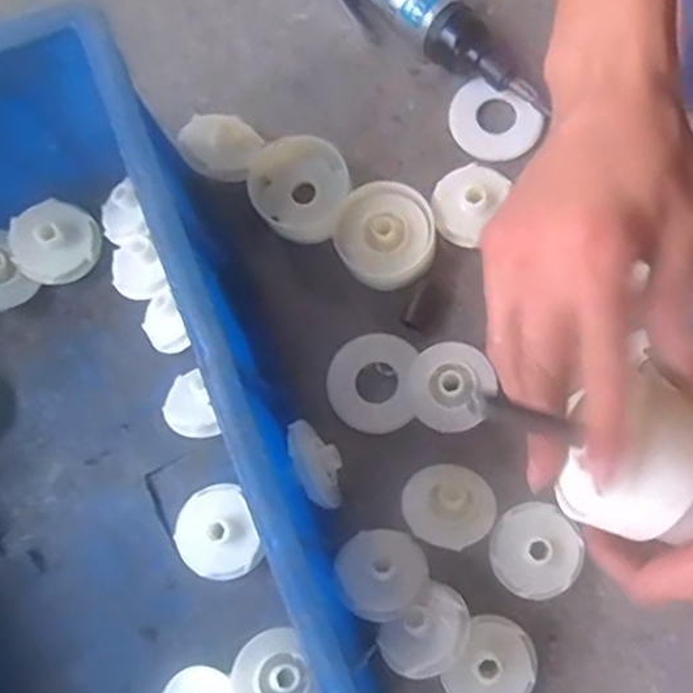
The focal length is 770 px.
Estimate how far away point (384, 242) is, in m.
0.486
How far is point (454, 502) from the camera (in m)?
0.450
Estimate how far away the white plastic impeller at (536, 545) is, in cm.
46.1
